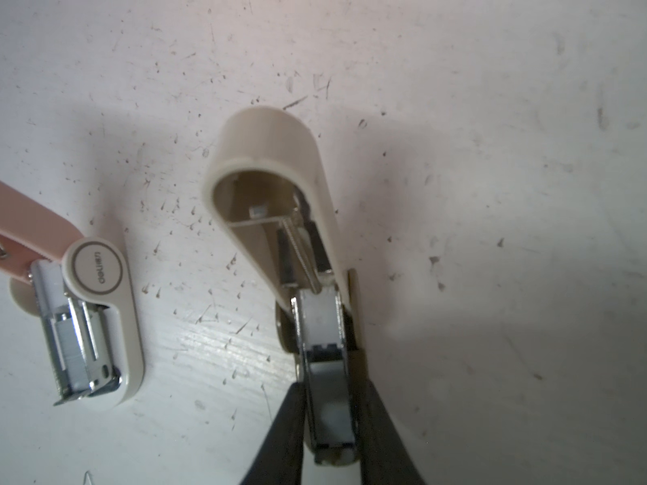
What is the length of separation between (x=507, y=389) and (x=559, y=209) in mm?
66

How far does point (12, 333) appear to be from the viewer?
0.136 m

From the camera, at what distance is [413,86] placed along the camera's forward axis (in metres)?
0.112

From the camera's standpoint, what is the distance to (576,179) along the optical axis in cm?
9.9

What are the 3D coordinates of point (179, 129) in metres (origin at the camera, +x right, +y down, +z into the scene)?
(-0.067, -0.050, 0.128)

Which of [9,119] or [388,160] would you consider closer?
[388,160]

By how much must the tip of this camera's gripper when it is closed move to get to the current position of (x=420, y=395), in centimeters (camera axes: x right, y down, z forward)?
(3.5, 0.6, 0.9)

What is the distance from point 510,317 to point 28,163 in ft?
0.759

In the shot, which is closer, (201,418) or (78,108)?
(201,418)

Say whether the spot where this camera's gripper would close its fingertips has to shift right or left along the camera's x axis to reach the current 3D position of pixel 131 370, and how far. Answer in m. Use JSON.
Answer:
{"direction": "left", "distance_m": 0.083}

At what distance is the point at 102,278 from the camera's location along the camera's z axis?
11.5 cm

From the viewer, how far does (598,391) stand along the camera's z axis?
94 millimetres

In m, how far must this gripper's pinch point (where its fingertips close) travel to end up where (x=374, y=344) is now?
0.025

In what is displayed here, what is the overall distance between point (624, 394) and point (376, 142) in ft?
0.406

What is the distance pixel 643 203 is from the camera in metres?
0.095

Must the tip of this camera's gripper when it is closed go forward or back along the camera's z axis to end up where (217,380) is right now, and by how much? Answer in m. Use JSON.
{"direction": "forward", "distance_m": 0.023}

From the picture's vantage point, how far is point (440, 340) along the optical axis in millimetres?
104

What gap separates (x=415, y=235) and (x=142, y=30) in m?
0.161

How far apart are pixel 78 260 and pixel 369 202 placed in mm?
115

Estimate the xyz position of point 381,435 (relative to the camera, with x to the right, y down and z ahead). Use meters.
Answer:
(0.015, 0.046, 0.069)

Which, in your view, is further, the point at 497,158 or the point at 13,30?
the point at 13,30

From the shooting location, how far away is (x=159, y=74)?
13.2 cm

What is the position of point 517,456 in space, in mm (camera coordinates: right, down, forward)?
(70, 72, 97)

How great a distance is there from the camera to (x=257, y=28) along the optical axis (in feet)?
0.412

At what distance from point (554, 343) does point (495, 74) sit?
100 millimetres

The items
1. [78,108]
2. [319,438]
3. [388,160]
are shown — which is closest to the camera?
[319,438]

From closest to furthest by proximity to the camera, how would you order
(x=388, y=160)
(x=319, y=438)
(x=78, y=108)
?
(x=319, y=438) < (x=388, y=160) < (x=78, y=108)
